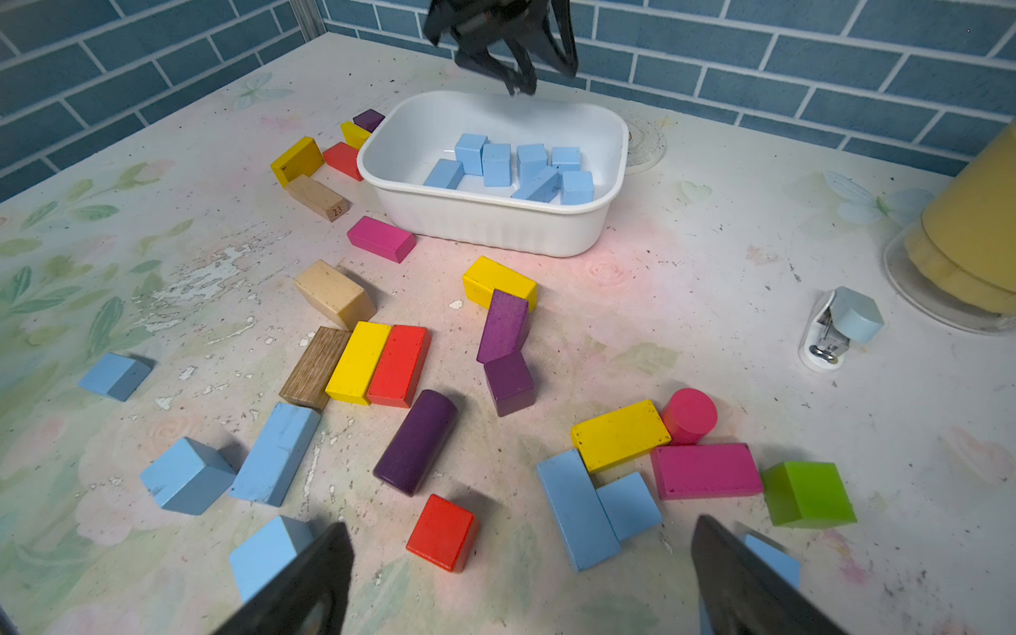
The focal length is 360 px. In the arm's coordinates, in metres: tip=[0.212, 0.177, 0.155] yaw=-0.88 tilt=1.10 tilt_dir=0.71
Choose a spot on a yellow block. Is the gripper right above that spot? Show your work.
Yellow block: at (615, 437)
Going straight down, the gripper lands at: (526, 575)
Gap right in the picture ~ 0.061 m
Gap up in the picture ~ 0.072 m
Picture right, in the arm's axes = (cos(yaw), sin(yaw)) = (cos(-0.88), sin(-0.88)) = (0.637, -0.771)
Picture up, in the arm's axes = (-sin(yaw), cos(yaw)) = (0.771, 0.637)
Move = gap right * picture right + gap up * picture up = 0.061 * (0.637, -0.771) + 0.072 * (0.771, 0.637) = (0.094, -0.001) m
New position = tip + move = (0.212, 0.177) + (0.094, -0.001) = (0.306, 0.176) m
Length of the move = sqrt(0.094**2 + (-0.001)**2) = 0.094 m
Lined up (within 0.02 m)? 0.094 >= 0.02, so no
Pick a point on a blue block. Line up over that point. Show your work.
Blue block: at (266, 474)
Going straight down, the gripper lands at: (526, 575)
Gap right in the picture ~ -0.168 m
Gap up in the picture ~ 0.049 m
Picture right, in the arm's axes = (cos(yaw), sin(yaw)) = (cos(-0.88), sin(-0.88)) = (0.637, -0.771)
Picture up, in the arm's axes = (-sin(yaw), cos(yaw)) = (0.771, 0.637)
Move = gap right * picture right + gap up * picture up = -0.168 * (0.637, -0.771) + 0.049 * (0.771, 0.637) = (-0.069, 0.161) m
New position = tip + move = (0.212, 0.177) + (-0.069, 0.161) = (0.143, 0.338) m
Length of the move = sqrt((-0.069)**2 + 0.161**2) = 0.175 m
Lined up before the move (within 0.02 m)? 0.175 >= 0.02, so no
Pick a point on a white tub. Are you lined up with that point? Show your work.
White tub: at (478, 215)
Going straight down, the gripper lands at: (526, 575)
Gap right in the picture ~ -0.038 m
Gap up in the picture ~ 0.249 m
Picture right, in the arm's axes = (cos(yaw), sin(yaw)) = (cos(-0.88), sin(-0.88)) = (0.637, -0.771)
Picture up, in the arm's axes = (-sin(yaw), cos(yaw)) = (0.771, 0.637)
Move = gap right * picture right + gap up * picture up = -0.038 * (0.637, -0.771) + 0.249 * (0.771, 0.637) = (0.168, 0.188) m
New position = tip + move = (0.212, 0.177) + (0.168, 0.188) = (0.380, 0.365) m
Length of the move = sqrt(0.168**2 + 0.188**2) = 0.252 m
Lined up (within 0.02 m)? 0.252 >= 0.02, so no
